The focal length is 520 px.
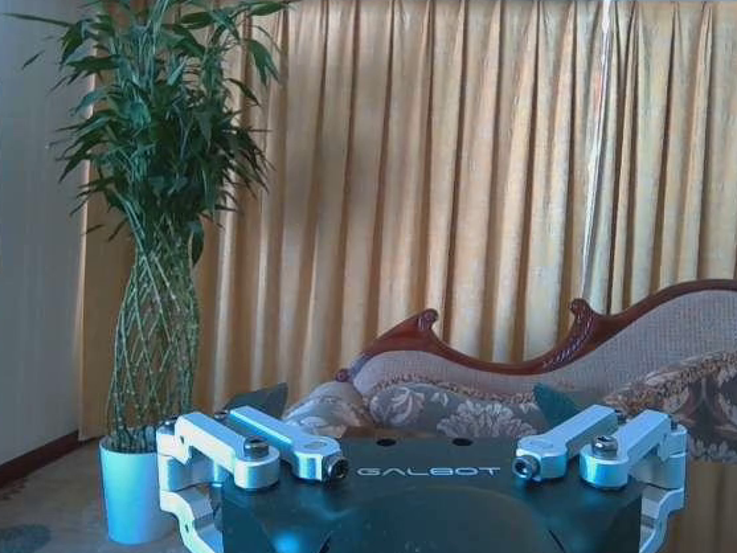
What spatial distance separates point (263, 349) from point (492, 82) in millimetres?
1701

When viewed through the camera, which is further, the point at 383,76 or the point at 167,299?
the point at 383,76

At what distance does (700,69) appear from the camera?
2351 mm

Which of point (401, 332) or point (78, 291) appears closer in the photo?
point (401, 332)

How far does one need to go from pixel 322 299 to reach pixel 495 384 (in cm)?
104.8

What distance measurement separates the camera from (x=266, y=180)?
2607 mm

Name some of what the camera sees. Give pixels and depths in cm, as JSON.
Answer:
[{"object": "curtains", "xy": [491, 173], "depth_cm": 245.3}, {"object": "potted plant", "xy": [151, 240], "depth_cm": 193.0}]

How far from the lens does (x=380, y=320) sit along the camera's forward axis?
2572mm

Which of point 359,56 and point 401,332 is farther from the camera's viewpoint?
point 359,56

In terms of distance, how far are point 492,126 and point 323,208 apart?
0.903 m

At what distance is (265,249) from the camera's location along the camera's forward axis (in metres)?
2.594

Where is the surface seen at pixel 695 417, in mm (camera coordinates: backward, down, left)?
(-1579, 439, -1017)

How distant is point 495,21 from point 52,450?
297.0cm

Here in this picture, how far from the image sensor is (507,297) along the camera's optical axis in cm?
246.2

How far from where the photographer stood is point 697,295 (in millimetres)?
1847

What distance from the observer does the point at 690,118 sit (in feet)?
7.740

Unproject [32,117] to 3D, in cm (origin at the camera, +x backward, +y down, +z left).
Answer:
(-233.2, -70.6, 148.5)

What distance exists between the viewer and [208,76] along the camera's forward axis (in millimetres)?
2006
